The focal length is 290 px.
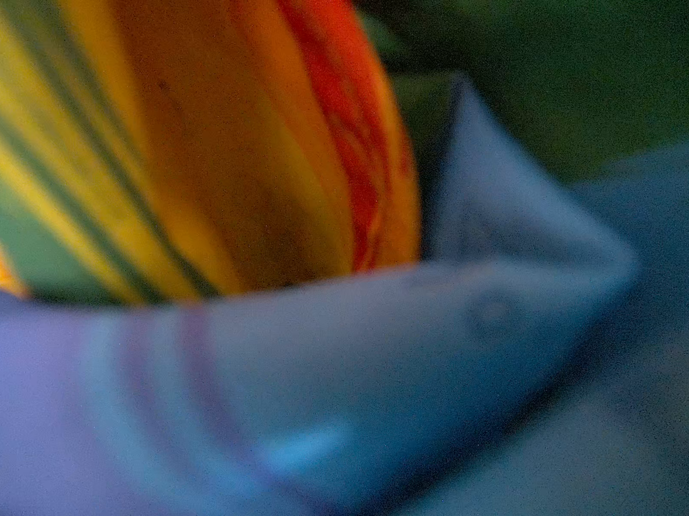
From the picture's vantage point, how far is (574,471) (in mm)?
59

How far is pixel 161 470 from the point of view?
2.15 inches

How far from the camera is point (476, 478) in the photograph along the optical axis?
0.207 ft

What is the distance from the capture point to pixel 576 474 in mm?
58

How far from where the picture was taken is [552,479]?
59mm
